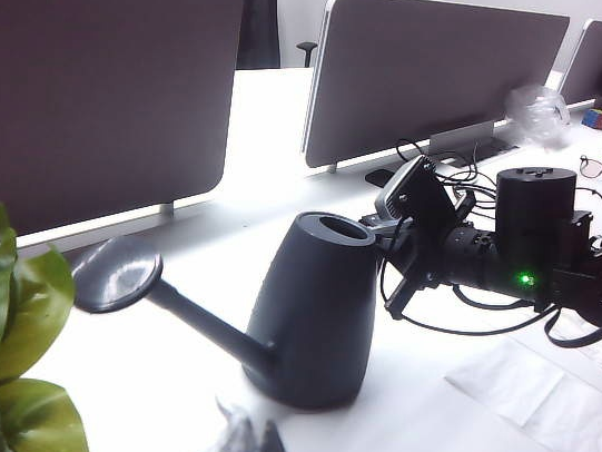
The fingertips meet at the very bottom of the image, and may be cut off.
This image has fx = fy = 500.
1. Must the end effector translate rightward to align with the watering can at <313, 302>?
yes
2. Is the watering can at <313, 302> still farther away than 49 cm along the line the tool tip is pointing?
no
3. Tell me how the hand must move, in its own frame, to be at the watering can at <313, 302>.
1.4 cm to the right, 19.8 cm down, 31.3 cm forward
